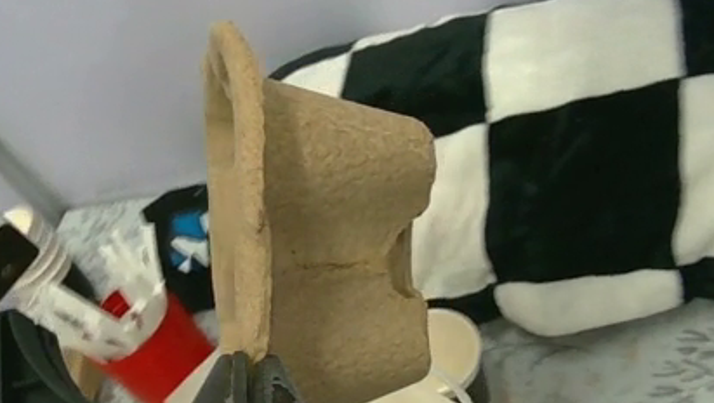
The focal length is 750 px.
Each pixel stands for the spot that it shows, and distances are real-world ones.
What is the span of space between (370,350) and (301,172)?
0.048m

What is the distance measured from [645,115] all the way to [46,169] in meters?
0.906

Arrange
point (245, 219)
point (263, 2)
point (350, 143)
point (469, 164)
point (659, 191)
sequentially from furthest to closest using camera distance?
point (263, 2) → point (469, 164) → point (659, 191) → point (350, 143) → point (245, 219)

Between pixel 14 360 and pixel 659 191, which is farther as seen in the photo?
pixel 659 191

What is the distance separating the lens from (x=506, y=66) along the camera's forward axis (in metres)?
0.686

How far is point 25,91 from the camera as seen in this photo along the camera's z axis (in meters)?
1.045

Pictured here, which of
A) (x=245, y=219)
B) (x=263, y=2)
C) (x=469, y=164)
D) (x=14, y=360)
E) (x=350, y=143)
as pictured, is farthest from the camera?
(x=263, y=2)

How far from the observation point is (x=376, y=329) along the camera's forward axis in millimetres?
174

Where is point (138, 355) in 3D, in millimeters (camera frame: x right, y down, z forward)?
(-213, 149, 699)

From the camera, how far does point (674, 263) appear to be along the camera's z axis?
0.621 meters

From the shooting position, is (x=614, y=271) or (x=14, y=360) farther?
(x=614, y=271)

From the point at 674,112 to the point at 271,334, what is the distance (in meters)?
0.530

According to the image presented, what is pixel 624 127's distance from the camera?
623 mm

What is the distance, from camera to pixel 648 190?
610 millimetres

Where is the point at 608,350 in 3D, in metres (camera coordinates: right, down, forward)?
(0.223, 0.135, 0.700)

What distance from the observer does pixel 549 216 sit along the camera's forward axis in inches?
25.08

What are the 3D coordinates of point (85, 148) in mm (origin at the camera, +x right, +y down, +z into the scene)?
(-414, -81, 1115)

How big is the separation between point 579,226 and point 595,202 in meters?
0.022

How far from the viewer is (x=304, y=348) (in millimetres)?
162

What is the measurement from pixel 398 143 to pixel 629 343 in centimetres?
59.7

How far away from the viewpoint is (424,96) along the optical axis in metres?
0.709

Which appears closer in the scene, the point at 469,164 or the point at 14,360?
the point at 14,360
